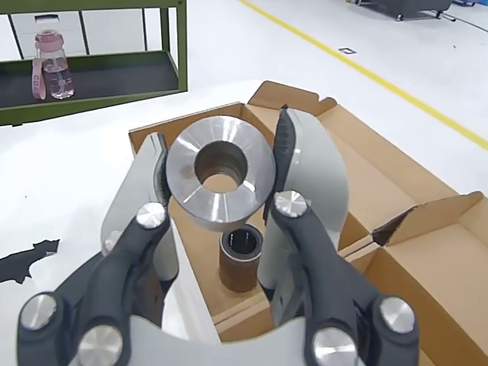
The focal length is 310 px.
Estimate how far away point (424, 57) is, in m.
2.663
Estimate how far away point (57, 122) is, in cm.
62.9
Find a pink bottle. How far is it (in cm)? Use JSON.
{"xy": [51, 74], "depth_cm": 101.4}
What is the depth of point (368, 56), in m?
2.554
